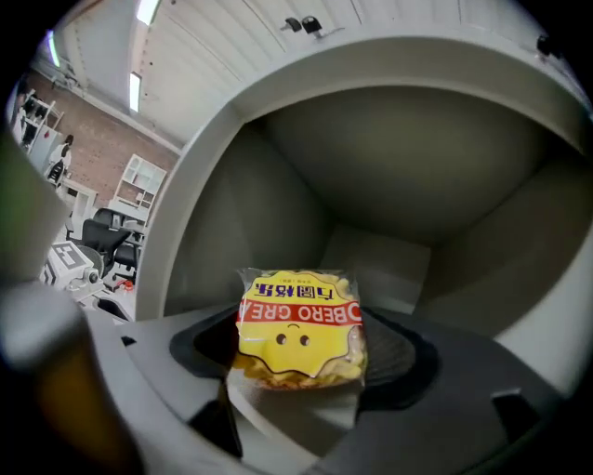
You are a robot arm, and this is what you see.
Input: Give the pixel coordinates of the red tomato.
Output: Not in the image
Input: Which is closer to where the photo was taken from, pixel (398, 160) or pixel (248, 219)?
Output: Pixel (398, 160)
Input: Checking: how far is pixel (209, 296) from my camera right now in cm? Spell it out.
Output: Sixteen centimetres
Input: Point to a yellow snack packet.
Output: (299, 327)
